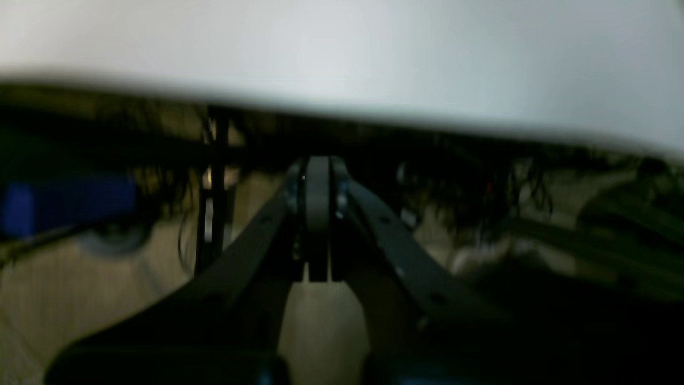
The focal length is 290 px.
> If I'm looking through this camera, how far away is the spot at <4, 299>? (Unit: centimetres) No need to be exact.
68 centimetres from the camera.
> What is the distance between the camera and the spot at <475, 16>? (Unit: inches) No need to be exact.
Approximately 6 inches.
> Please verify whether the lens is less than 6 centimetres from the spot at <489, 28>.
no
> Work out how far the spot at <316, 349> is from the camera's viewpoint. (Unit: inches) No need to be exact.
The camera is 27 inches from the spot at <316, 349>.
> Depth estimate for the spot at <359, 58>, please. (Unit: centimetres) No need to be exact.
Somewhere near 15 centimetres.
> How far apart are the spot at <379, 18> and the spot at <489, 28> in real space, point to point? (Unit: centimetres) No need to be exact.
Approximately 6 centimetres.
